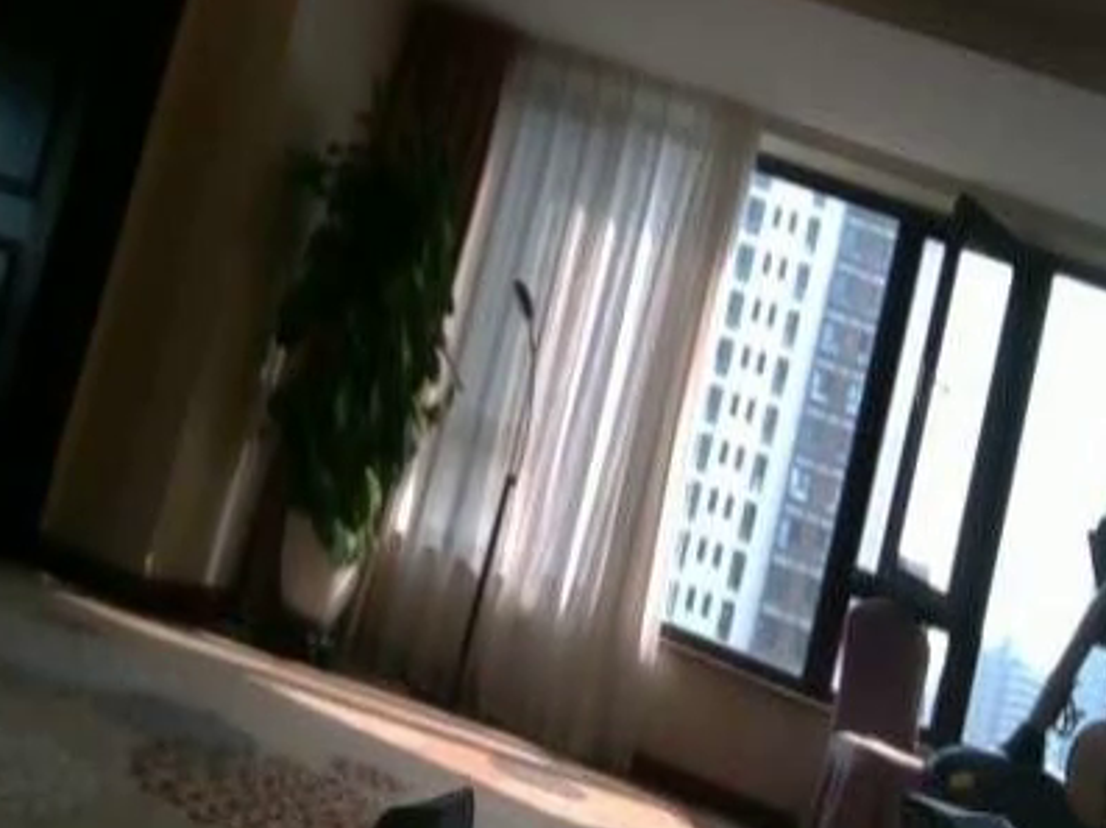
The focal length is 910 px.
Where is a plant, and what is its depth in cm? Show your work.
Location: (357, 402)
Opposite edges: (276, 336), (442, 349)
Span in pixels = √((442 - 276)² + (349 - 336)²) = 167 px
Physical span ≈ 60.9 cm
Distance = focal length · physical span / span in pixels = 910 · 60.9 / 167 = 331.9 cm
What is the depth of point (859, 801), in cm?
332.7
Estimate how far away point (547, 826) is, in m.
2.496
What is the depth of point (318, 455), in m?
3.274
